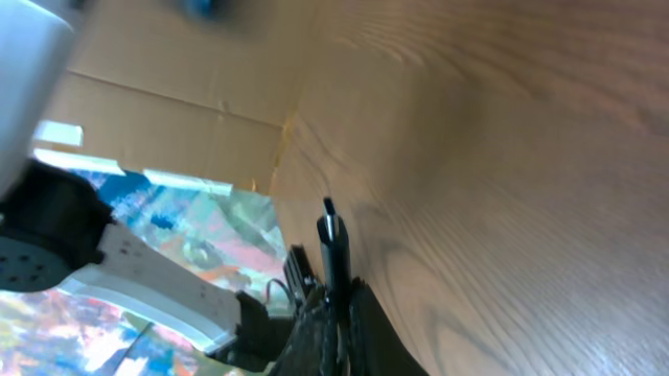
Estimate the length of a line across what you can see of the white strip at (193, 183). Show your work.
Physical size: about 22.6 cm
Endpoints: (146, 175), (231, 190)
Size in the image = sqrt((231 - 146)^2 + (190 - 175)^2) = 86 px
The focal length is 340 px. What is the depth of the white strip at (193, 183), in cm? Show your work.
Depth = focal length * physical size / size in the image = 340 * 22.6 / 86 = 89.3 cm
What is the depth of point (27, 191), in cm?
27.2
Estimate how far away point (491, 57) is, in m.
0.323
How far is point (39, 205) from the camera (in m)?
0.273
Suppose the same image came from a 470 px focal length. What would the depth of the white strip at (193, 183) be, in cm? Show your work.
Depth = focal length * physical size / size in the image = 470 * 22.6 / 86 = 123.5 cm
